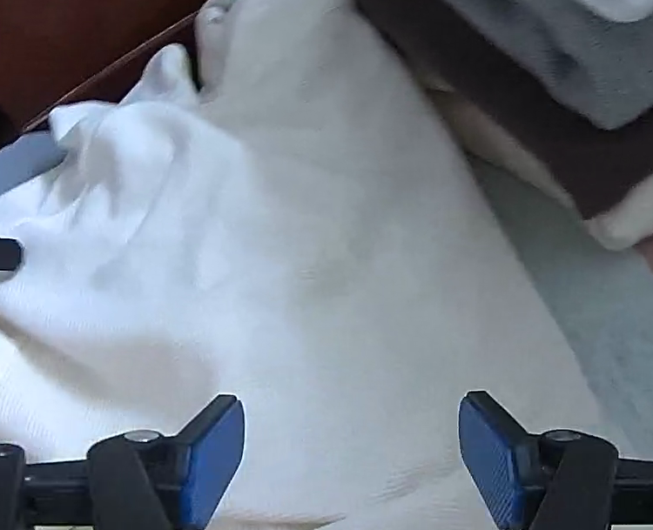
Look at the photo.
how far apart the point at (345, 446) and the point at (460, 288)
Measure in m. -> 0.085 m
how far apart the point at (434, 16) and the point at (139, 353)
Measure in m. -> 0.226 m
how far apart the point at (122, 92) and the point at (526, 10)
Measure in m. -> 0.411 m
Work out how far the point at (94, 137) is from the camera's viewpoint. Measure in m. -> 0.384 m
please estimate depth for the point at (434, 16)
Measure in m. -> 0.324 m
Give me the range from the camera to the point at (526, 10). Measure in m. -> 0.250 m
